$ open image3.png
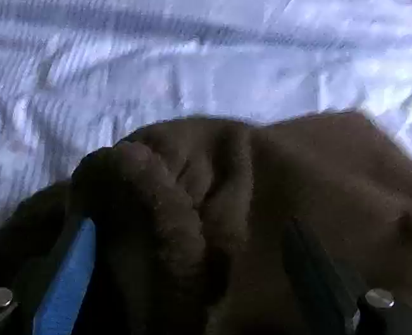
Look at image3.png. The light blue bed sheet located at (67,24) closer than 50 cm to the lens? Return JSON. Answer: {"estimate": true}
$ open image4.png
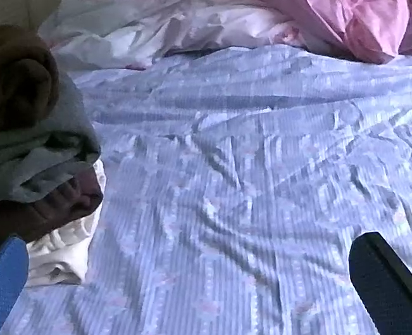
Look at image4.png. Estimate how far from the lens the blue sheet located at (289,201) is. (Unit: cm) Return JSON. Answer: {"estimate_cm": 54.1}
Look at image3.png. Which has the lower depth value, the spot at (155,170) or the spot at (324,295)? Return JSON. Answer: {"estimate": "spot at (324,295)"}
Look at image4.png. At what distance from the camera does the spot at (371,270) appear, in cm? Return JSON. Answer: {"estimate_cm": 9.9}
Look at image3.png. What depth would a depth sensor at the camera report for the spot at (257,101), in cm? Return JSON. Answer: {"estimate_cm": 35.1}
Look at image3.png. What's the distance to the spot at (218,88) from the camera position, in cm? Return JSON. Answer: {"estimate_cm": 35.0}
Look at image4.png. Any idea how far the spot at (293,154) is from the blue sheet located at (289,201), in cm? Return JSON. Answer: {"estimate_cm": 11.6}
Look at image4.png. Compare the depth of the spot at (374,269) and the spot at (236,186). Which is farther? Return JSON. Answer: {"estimate": "spot at (236,186)"}
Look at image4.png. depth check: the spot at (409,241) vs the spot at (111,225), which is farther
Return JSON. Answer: {"estimate": "spot at (111,225)"}
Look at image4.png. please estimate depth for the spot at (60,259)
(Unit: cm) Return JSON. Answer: {"estimate_cm": 43.9}
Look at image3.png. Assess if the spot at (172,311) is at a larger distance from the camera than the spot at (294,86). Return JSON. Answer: {"estimate": false}
